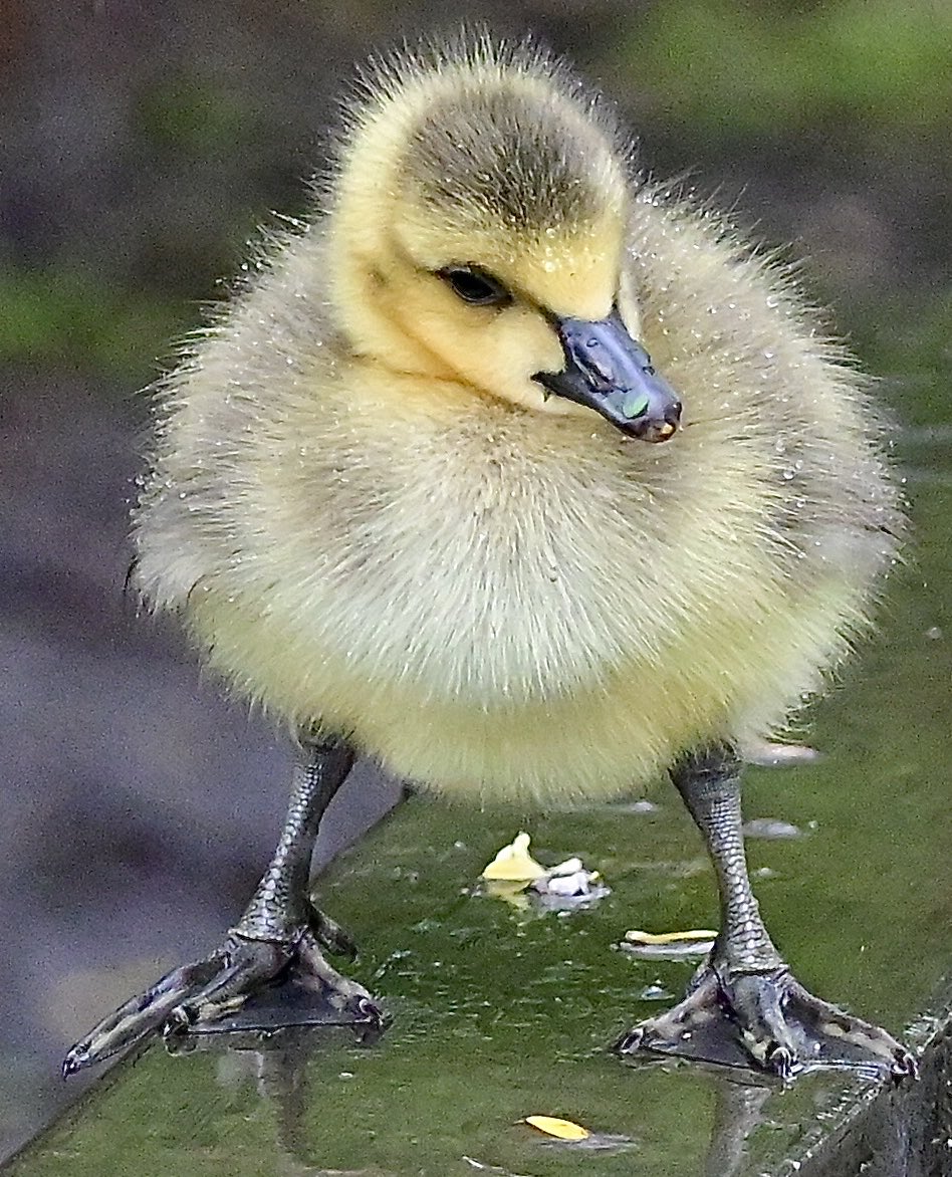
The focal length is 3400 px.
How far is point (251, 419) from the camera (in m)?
0.51
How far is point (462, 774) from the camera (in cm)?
51.7
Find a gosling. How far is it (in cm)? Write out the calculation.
Position in the image: (515, 512)
Endpoints: (480, 46), (622, 1048)
Size in the image = √((622 - 480)² + (1048 - 46)²) = 1012 px
Real size ≈ 15.0 cm
Distance = focal length × real size / size in the image = 3400 × 15.0 / 1012 = 50.4 cm
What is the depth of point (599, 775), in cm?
51.6
